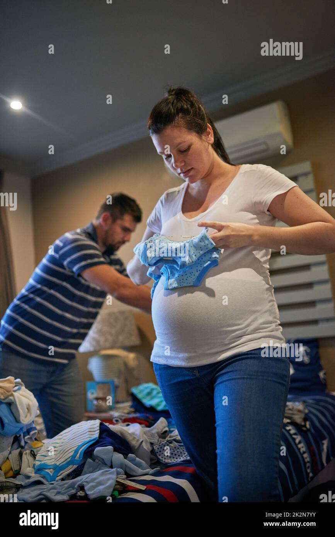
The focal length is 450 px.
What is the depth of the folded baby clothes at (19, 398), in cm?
130.2
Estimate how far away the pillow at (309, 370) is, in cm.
256.1
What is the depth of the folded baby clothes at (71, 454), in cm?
128.7
